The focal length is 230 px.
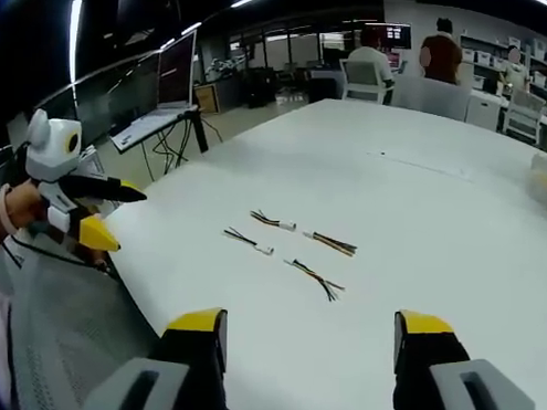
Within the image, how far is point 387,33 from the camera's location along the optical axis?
253.1 cm

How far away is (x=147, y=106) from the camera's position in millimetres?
4436

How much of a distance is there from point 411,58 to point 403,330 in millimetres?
3982

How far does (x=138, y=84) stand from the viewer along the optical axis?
4.130m

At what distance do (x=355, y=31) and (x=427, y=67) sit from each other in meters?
2.819

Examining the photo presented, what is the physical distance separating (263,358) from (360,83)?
2835 millimetres

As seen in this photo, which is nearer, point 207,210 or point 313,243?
point 313,243

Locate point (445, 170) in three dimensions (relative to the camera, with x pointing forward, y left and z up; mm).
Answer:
(432, -403, 85)

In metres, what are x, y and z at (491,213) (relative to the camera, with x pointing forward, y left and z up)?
(0.292, -0.406, -0.015)

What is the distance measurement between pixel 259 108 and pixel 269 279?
4.681m

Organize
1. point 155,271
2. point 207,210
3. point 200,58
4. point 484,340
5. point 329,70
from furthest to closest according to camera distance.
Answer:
point 200,58 > point 329,70 > point 207,210 > point 155,271 > point 484,340

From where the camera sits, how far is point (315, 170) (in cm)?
50.5

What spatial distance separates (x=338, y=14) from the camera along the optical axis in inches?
141.30

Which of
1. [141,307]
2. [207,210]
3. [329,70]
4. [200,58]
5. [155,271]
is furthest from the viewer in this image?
[200,58]

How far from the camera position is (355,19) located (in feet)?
11.521

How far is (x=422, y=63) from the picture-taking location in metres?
1.846

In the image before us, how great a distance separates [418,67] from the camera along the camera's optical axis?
2.590 metres

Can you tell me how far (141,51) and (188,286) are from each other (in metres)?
5.969

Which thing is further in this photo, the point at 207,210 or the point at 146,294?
the point at 207,210

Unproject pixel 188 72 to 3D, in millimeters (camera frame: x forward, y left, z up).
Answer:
(583, 269, 394)

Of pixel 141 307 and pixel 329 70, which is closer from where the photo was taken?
pixel 141 307

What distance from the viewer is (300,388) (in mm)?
172

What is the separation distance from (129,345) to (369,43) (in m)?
3.216
